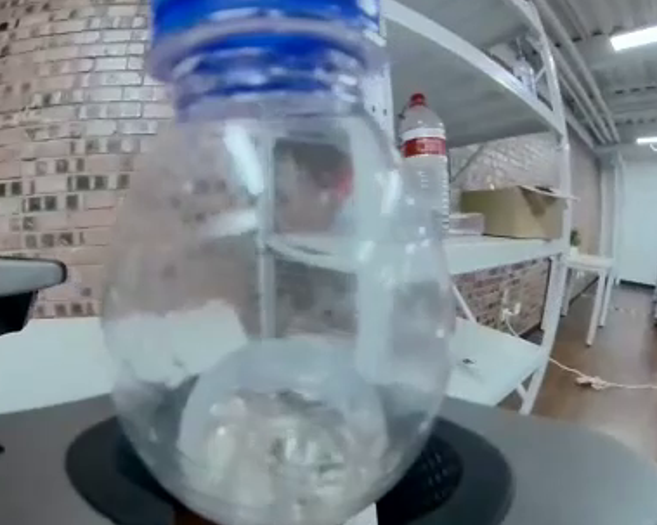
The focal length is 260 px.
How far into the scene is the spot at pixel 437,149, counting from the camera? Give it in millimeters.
~505 millimeters
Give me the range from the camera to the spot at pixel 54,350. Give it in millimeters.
~447 millimeters
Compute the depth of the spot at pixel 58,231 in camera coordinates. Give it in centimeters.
~56.0 centimeters
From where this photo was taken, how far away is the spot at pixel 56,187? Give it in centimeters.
~53.7 centimeters
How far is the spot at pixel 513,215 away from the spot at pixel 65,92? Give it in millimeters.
~1411 millimeters
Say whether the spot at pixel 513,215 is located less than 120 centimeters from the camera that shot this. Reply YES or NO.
YES
